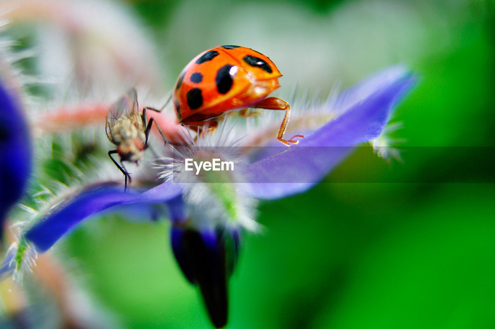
What distance separates the fly from the camera? Estimated at 46 mm.
Estimate how far from the lens the ladybug at (227, 87) is. The ladybug at (227, 87) sits about 46 mm away.
the depth at the purple petal at (325, 144)? Approximately 43 mm.
Find the depth of the spot at pixel (458, 253). About 61 mm.
what is distance of the spot at pixel (171, 170) to the camera It's roughly 47 mm from the lens.
How far does the camera sit from the spot at pixel (9, 150)? Around 48 mm.
What distance separates the spot at pixel (20, 155) from the camera? Maybe 49 mm.
